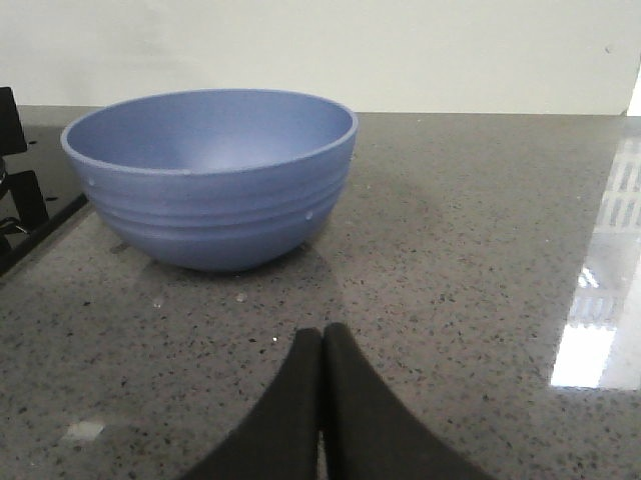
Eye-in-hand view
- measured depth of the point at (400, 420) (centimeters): 7.5
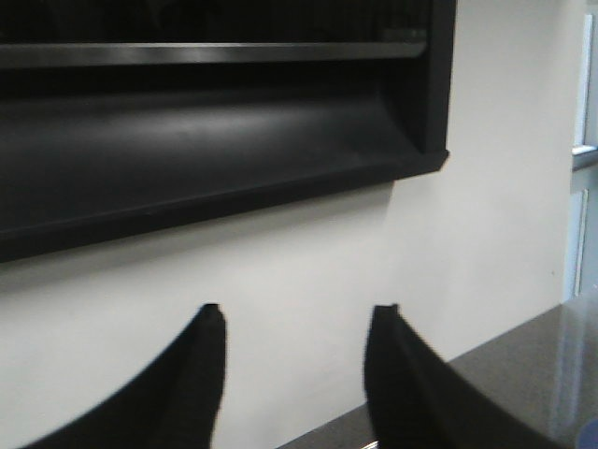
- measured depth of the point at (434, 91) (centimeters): 47.2
